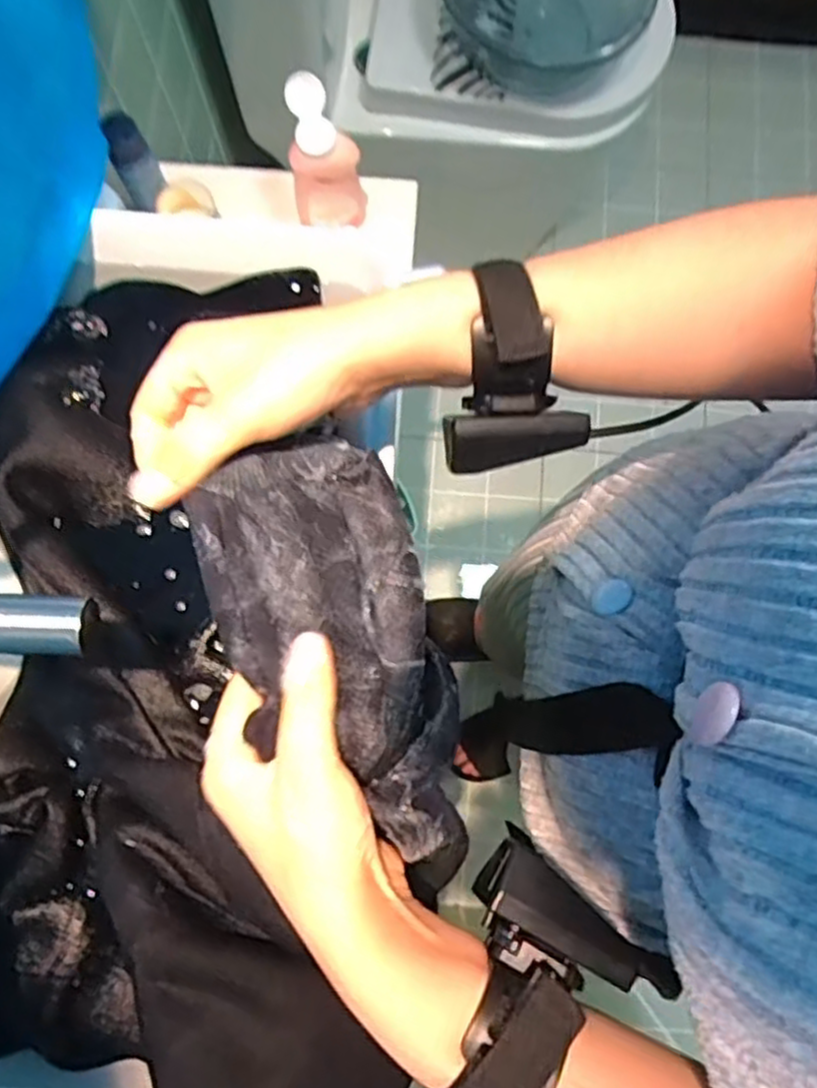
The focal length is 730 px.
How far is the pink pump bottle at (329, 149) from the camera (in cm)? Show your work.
Edges: (310, 71), (333, 226)
True span ≈ 12.0 cm
Span in pixels = √((333 − 310)² + (226 − 71)²) = 157 px
Depth = focal length × true span / span in pixels = 730 × 12.0 / 157 = 55.8 cm
